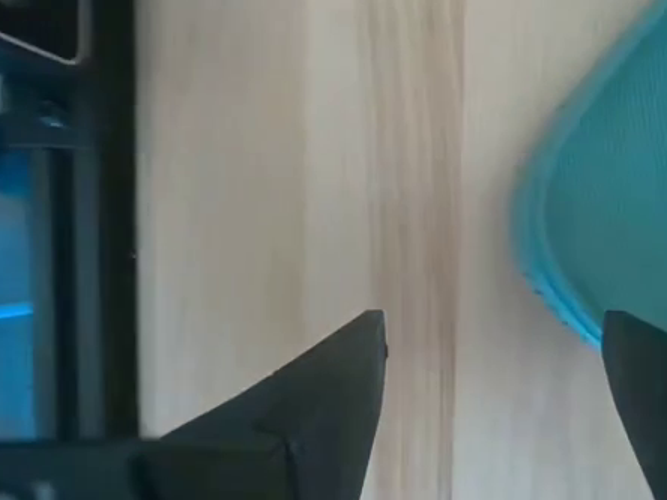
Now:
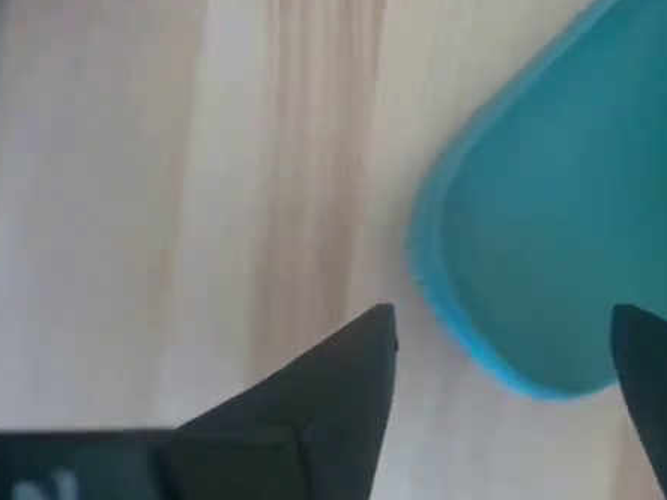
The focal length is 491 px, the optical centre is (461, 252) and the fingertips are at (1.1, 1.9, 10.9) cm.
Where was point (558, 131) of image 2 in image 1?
[646, 112]
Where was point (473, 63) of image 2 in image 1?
[553, 59]
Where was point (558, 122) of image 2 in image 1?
[645, 103]
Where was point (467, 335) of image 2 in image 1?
[581, 321]
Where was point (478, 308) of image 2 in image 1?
[583, 294]
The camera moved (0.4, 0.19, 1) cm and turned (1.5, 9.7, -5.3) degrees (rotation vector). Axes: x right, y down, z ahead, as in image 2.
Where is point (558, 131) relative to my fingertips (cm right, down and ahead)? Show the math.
In image 1: (646, 112)
Lens distortion: small
Corrected for the turn = (646, 112) rotated by (-1.5, -9.7, 5.3) degrees = (566, 145)
Parallax in y = 145 - 131 = 14 px
Pixels from centre = 145 - 252 = -107 px
Depth = (focal length * move down - pixels from centre * move ahead) / parallax = (491 * 0.19 - (-107) * 1) / 14 = (93.29 - (-107)) / 14 = 200.29 / 14 = 14.3 cm
Right of the camera = (x - centre x) * depth / focal length = (558 - 461) * 14.3 / 491 = 2.8 cm
Down from the camera = (y - centre y) * depth / focal length = (131 - 252) * 14.3 / 491 = -3.5 cm
From the fingertips = (right, down, depth) - fingertips = (2.8, -3.5, 14.3) - (1.1, 1.9, 10.9) = (1.7, -5.4, 3.4) cm
Would the fingertips close on that exact spot? no
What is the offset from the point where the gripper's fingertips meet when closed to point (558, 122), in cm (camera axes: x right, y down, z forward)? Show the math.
In image 1: (645, 103)
Lens distortion: small
Corrected for the turn = (645, 103) rotated by (-1.5, -9.7, 5.3) degrees = (566, 137)
Parallax in y = 137 - 122 = 15 px
Pixels from centre = 137 - 252 = -115 px
Depth = (focal length * move down - pixels from centre * move ahead) / parallax = (491 * 0.19 - (-115) * 1) / 15 = (93.29 - (-115)) / 15 = 208.29 / 15 = 13.9 cm
Right of the camera = (x - centre x) * depth / focal length = (558 - 461) * 13.9 / 491 = 2.7 cm
Down from the camera = (y - centre y) * depth / focal length = (122 - 252) * 13.9 / 491 = -3.7 cm
From the fingertips = (right, down, depth) - fingertips = (2.7, -3.7, 13.9) - (1.1, 1.9, 10.9) = (1.6, -5.6, 3.0) cm
Would the fingertips close on that exact spot? no
